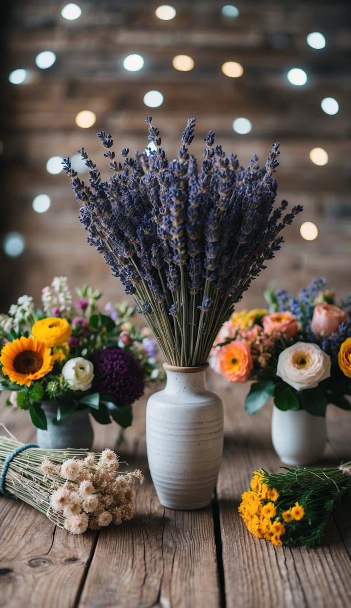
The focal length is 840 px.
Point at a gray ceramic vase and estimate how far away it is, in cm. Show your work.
Pixel: (66, 429)
Edge pixels: (38, 428), (92, 430)
Span in the image = √((92 − 38)² + (430 − 428)²) = 54 px
Real span ≈ 8.2 cm
Distance = focal length × real span ÷ span in the image = 840 × 8.2 ÷ 54 = 127.6 cm
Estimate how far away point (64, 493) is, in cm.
105.3
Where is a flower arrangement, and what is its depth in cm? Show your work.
Pixel: (182, 233)
Edge pixels: (146, 120), (208, 355)
Span in the image = √((208 − 146)² + (355 − 120)²) = 243 px
Real span ≈ 31.5 cm
Distance = focal length × real span ÷ span in the image = 840 × 31.5 ÷ 243 = 108.9 cm
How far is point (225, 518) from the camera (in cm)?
111.6
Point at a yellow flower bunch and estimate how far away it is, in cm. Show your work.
Pixel: (266, 511)
Edge pixels: (250, 484), (282, 543)
Span in the image = √((282 − 250)² + (543 − 484)²) = 67 px
Real span ≈ 8.5 cm
Distance = focal length × real span ÷ span in the image = 840 × 8.5 ÷ 67 = 106.6 cm
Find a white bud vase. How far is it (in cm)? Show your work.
Pixel: (184, 439)
Edge pixels: (184, 367), (184, 508)
Span in the image = 508 − 367 = 141 px
Real span ≈ 18.9 cm
Distance = focal length × real span ÷ span in the image = 840 × 18.9 ÷ 141 = 112.6 cm
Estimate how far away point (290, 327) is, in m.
1.31
